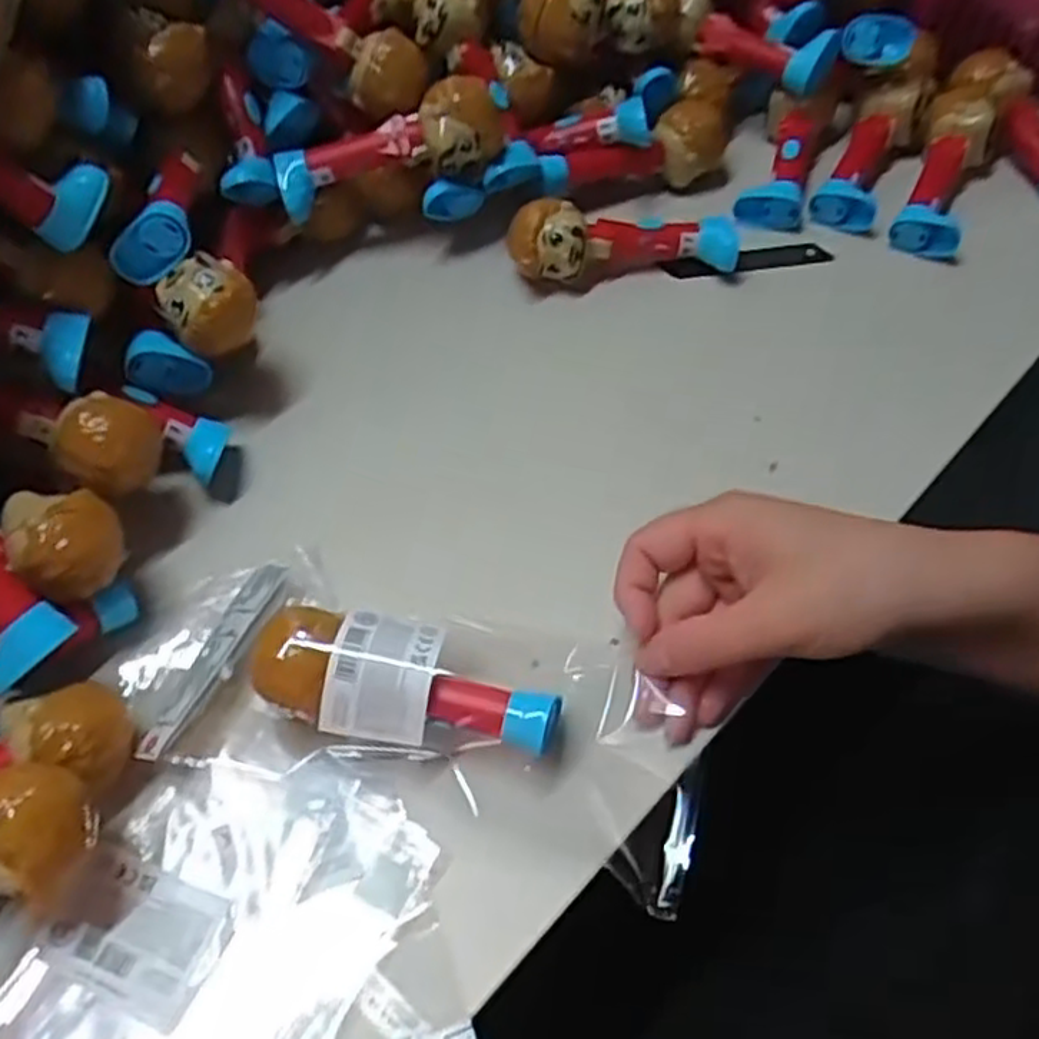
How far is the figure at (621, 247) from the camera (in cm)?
50.7
